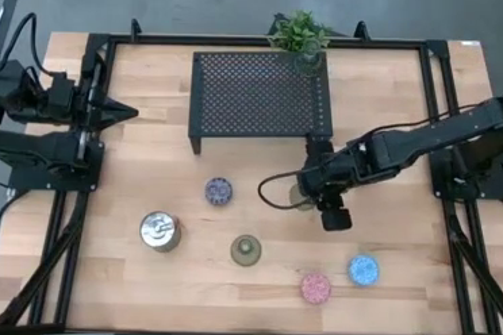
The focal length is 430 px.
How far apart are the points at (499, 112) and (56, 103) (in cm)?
67.0
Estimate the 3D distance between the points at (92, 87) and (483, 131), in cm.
63.6
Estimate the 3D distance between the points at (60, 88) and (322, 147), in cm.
51.5
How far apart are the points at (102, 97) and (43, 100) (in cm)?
9.0
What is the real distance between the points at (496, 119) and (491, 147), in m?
0.185
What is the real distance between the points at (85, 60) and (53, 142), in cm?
28.2
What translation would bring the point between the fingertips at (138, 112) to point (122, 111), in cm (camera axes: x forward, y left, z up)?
0.5, 2.9, 0.2
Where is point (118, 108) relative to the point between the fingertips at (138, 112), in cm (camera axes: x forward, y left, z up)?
-0.5, 3.2, 0.7
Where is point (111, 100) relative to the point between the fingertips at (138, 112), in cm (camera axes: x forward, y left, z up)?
-0.9, 4.2, 2.0
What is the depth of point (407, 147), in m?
0.719
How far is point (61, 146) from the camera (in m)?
0.914
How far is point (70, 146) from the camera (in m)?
0.668
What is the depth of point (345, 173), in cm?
76.0
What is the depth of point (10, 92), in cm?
62.7
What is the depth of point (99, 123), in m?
0.721
